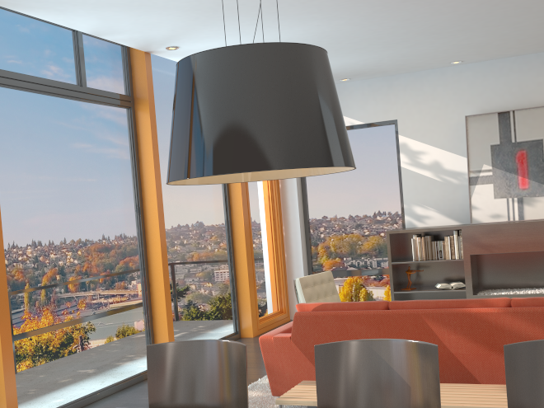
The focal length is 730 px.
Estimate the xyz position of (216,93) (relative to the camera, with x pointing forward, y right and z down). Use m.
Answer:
(1.97, -0.15, -0.30)

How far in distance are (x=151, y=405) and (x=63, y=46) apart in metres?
4.06

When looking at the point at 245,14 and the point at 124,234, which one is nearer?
the point at 245,14

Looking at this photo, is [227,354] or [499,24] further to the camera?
[499,24]

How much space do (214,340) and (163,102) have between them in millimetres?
4973

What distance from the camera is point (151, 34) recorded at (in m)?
6.46

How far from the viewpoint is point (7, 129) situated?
5531 mm

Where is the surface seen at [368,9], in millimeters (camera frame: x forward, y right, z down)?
(6289, 811, -1645)

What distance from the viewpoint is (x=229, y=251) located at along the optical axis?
349 inches

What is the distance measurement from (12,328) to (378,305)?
2.72m

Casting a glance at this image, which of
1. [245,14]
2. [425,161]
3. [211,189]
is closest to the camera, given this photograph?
[245,14]

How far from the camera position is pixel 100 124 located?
6656 millimetres

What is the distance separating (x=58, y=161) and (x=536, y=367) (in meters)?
4.51

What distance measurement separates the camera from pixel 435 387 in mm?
2644

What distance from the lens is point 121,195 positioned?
22.5 ft

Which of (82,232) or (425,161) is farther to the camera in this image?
(425,161)

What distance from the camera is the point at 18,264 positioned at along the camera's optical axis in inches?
217

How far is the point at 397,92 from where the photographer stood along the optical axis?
9578 mm

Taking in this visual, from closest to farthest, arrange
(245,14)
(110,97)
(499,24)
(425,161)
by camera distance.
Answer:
(245,14)
(110,97)
(499,24)
(425,161)

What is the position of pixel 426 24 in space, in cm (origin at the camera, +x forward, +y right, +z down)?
(699, 145, -169)

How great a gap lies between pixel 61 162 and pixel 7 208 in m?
0.77

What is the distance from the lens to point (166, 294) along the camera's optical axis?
709 cm

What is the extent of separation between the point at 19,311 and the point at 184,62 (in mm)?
3984
